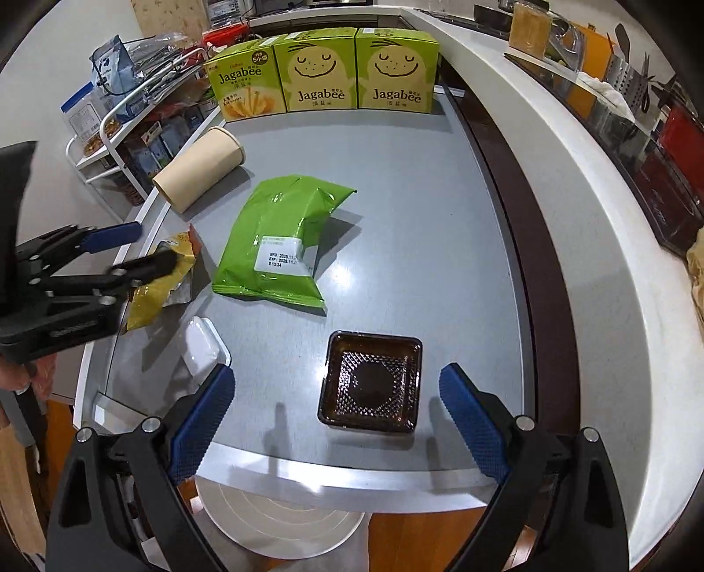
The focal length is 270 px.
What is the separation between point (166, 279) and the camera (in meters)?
0.173

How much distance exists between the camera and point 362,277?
0.196 m

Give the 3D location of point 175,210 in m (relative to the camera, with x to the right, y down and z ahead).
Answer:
(-0.183, -0.097, 0.253)

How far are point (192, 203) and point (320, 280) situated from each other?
0.590 ft

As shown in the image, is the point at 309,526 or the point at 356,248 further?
the point at 309,526

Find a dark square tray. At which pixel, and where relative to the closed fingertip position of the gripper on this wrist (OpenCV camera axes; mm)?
(372, 381), offset (18, 11, 17)

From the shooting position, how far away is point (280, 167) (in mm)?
262

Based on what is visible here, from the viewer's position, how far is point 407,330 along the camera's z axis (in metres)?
0.176

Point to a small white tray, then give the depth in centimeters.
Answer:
(203, 348), 16.6 centimeters

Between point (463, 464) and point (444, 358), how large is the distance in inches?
2.89

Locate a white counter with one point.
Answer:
(572, 185)

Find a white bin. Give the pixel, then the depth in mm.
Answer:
(282, 524), 353 mm

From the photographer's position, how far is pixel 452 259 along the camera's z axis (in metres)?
0.197

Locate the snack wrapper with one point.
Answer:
[164,282]

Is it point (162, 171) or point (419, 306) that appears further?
point (162, 171)

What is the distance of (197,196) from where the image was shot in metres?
0.237

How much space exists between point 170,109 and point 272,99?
1.682ft

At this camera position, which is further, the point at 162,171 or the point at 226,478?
the point at 162,171

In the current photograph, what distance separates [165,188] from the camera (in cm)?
20.5

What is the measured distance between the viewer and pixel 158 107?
47.2cm

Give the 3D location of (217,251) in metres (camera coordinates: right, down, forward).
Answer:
(-0.107, -0.040, 0.220)

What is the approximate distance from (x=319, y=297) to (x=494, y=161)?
0.201 metres
